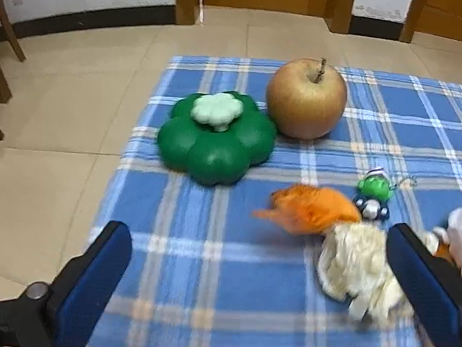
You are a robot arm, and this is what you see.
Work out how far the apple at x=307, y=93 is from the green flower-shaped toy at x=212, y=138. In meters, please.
0.081
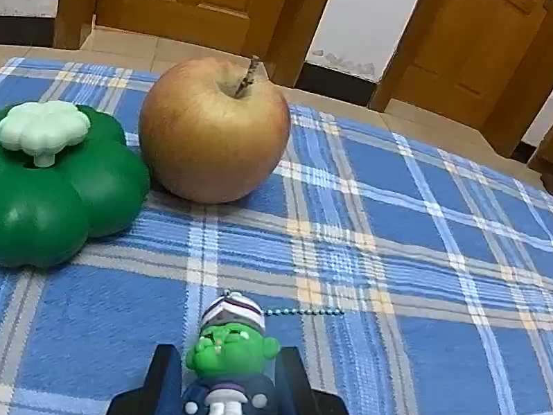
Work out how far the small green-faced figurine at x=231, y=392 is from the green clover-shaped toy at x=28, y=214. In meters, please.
0.095
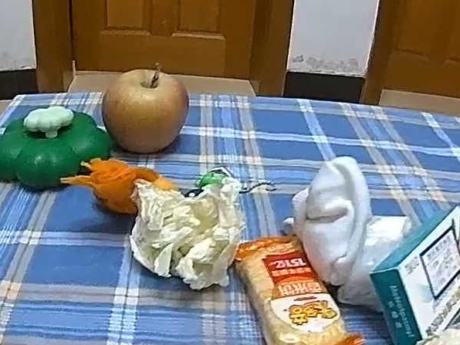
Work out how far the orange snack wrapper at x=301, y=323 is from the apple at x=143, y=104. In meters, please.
0.209
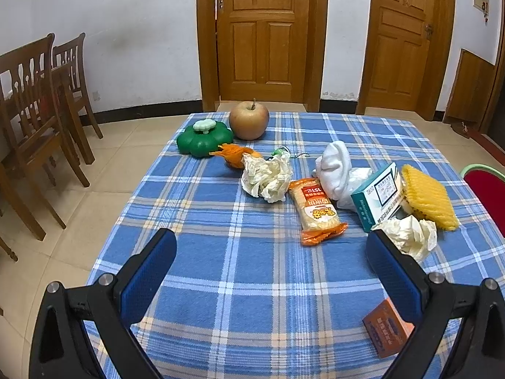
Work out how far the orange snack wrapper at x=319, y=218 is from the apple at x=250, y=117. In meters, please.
0.210
